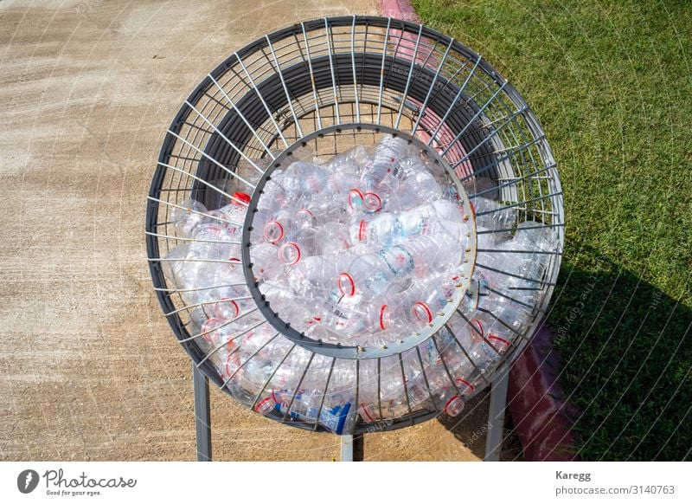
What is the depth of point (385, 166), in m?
2.77
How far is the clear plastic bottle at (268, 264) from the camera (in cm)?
243.2
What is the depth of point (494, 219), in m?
2.77
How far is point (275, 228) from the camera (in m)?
2.50
